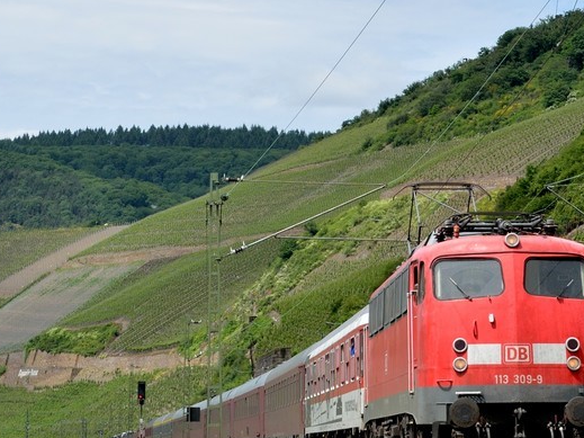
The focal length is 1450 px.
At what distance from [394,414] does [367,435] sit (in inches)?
240

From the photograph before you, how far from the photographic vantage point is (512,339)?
23.0m

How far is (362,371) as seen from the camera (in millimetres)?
32937

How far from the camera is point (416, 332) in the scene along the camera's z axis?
24.1 meters

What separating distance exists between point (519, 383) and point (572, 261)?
232cm

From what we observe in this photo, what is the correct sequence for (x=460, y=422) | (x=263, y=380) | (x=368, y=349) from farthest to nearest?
(x=263, y=380) > (x=368, y=349) > (x=460, y=422)

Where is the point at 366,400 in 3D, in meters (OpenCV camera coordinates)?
(1.65, 4.03, 32.38)

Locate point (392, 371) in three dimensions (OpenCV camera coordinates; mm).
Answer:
(1884, 2858, 27396)

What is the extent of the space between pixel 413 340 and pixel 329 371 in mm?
15916

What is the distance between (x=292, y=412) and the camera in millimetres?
49955

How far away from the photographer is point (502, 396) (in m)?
22.7

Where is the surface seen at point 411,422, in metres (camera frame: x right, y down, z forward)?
(2.11, 3.61, 25.81)

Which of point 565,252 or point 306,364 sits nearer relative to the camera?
point 565,252

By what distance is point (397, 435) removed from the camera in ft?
90.0

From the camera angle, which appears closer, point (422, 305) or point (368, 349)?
point (422, 305)

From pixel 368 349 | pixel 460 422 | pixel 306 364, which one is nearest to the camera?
pixel 460 422

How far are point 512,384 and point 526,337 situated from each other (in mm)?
791

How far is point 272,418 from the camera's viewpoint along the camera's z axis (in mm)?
55376

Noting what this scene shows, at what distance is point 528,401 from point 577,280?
2298 millimetres

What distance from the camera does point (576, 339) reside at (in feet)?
76.2

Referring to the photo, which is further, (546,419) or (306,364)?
(306,364)

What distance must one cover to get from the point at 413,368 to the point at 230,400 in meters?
46.3

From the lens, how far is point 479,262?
929 inches
